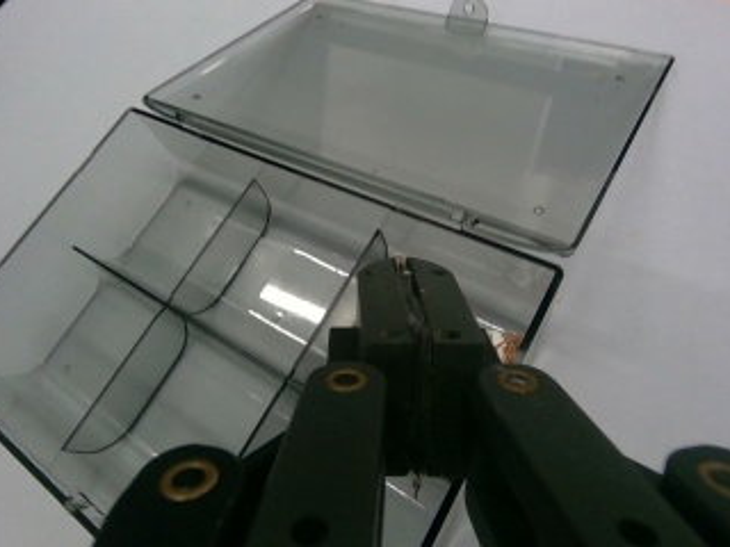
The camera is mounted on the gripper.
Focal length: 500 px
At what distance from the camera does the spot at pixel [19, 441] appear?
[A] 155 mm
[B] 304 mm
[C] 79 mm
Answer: A
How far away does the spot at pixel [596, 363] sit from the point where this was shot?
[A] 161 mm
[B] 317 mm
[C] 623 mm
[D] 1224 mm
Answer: A
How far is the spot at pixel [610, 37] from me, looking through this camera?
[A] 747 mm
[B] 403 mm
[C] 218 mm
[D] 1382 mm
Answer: C
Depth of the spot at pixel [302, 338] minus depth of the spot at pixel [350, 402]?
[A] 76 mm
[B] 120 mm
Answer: B
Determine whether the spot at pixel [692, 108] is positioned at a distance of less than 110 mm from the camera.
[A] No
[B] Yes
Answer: A
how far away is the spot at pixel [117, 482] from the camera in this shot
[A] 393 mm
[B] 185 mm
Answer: B
